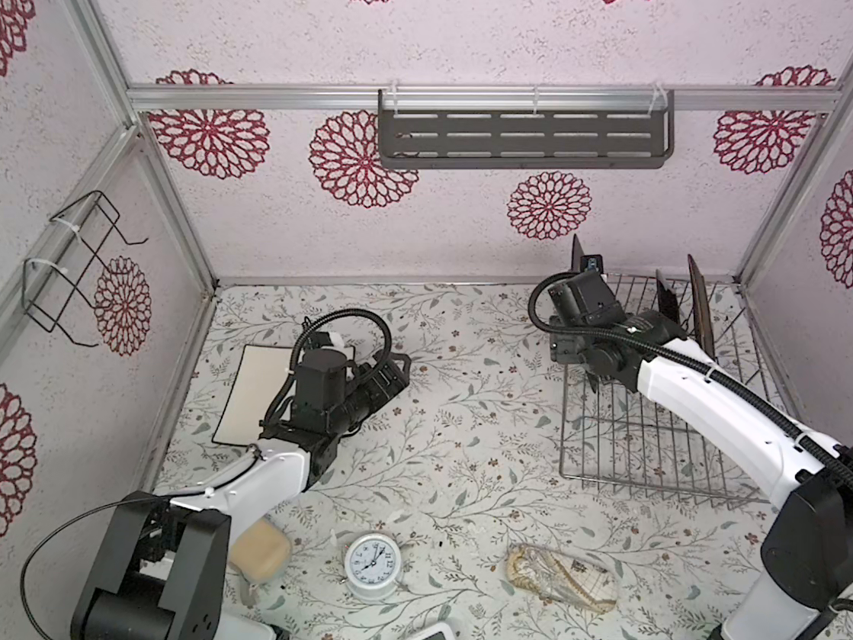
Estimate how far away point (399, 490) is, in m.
0.937
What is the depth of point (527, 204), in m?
1.142
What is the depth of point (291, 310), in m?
1.188
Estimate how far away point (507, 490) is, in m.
0.939
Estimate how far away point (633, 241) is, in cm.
122.3
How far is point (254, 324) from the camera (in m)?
1.171
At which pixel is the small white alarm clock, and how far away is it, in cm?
(373, 565), 81.9 cm
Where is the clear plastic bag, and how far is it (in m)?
(556, 577), 0.817 m
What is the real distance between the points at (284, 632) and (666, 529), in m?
0.585
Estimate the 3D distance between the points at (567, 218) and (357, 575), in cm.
78.1
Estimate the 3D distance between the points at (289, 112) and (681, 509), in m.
0.932
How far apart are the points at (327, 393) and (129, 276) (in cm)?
52.9
